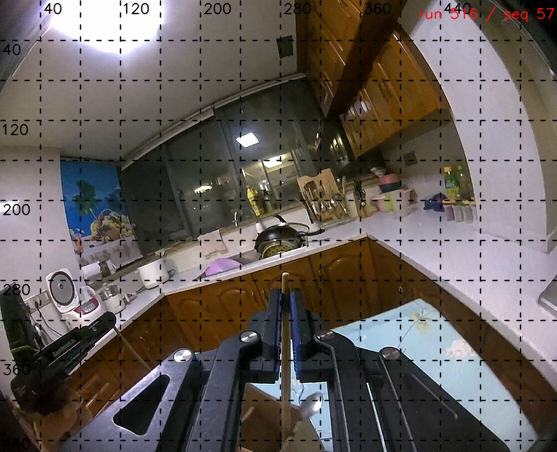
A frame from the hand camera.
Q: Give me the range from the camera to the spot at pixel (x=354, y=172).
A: ~1.77 meters.
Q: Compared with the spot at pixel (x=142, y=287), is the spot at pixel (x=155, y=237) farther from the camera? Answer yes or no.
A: Yes.
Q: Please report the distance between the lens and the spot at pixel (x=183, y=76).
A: ~1.16 meters.
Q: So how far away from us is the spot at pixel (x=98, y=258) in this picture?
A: ~1.40 meters.
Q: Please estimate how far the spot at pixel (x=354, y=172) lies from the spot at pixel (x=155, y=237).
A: ~2.12 meters.
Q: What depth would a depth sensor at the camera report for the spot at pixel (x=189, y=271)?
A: ~1.78 meters.
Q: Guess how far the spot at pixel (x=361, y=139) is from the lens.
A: ~1.38 meters.
